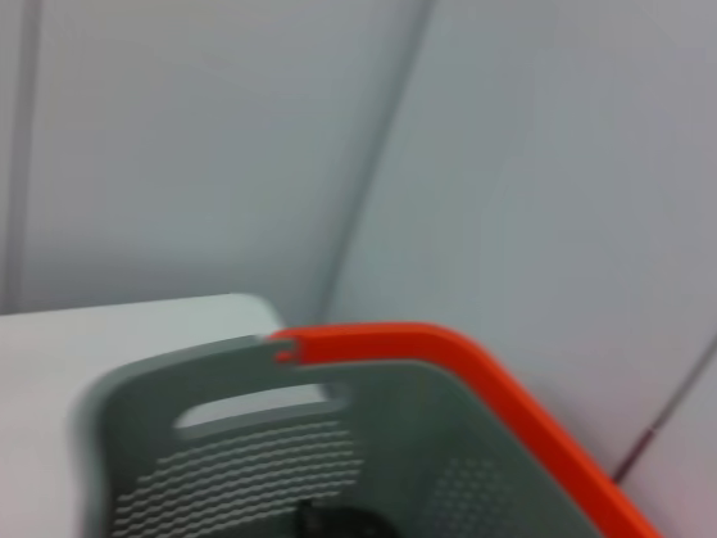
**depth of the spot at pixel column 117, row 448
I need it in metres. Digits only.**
0.406

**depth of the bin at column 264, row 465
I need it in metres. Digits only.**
0.497

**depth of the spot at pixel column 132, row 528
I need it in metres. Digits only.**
0.464

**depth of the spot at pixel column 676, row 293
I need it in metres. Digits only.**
0.493

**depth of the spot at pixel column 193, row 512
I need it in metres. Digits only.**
0.487

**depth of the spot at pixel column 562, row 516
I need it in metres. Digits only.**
0.455

